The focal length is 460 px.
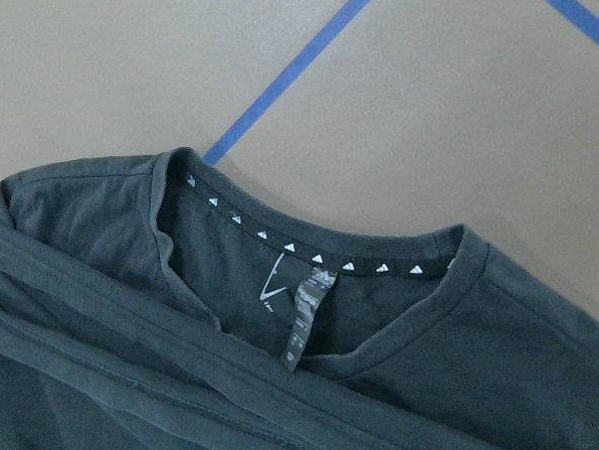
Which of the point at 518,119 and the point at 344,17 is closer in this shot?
the point at 518,119

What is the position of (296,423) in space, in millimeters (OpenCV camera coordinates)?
(-1, 100, 235)

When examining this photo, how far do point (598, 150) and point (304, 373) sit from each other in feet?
0.625

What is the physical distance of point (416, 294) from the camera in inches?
10.08

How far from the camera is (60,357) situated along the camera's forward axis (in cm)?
28.4

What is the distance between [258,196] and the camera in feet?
0.959

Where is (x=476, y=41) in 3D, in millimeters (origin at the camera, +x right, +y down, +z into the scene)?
(98, -101, 256)

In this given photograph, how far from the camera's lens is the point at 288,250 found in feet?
0.902

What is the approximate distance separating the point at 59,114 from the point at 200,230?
0.487 feet

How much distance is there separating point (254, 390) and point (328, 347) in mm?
49

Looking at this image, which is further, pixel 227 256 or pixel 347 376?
pixel 227 256

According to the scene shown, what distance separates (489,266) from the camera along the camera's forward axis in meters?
0.229

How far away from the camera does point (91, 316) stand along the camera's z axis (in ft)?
0.937

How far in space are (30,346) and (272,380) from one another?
16.0 cm

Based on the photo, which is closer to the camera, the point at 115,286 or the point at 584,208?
the point at 584,208

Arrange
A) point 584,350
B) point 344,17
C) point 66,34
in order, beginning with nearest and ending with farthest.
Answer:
point 584,350
point 344,17
point 66,34

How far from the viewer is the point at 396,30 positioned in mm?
270

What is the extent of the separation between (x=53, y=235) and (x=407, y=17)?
0.271 m

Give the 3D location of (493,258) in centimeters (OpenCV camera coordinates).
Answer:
(9.6, 1.6, 22.9)

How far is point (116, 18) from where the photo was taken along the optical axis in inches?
13.04

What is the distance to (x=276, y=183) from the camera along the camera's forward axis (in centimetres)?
28.9

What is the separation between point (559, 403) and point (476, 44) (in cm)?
19.1

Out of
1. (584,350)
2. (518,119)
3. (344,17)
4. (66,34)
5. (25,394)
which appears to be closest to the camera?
(584,350)
